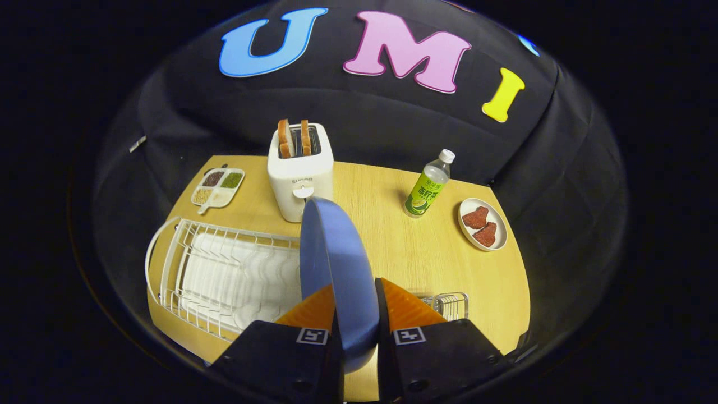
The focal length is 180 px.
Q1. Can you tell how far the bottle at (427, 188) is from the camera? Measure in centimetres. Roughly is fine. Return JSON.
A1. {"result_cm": 38}

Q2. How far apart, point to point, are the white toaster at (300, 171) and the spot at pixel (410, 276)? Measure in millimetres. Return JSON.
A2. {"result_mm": 318}

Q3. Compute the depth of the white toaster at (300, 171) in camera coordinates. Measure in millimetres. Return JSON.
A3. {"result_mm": 287}

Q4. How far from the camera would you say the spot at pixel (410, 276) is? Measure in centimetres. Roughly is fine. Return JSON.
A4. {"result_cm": 35}

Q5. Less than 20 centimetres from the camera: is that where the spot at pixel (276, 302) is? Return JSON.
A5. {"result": false}

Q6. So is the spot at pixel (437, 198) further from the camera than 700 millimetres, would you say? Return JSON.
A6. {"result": false}

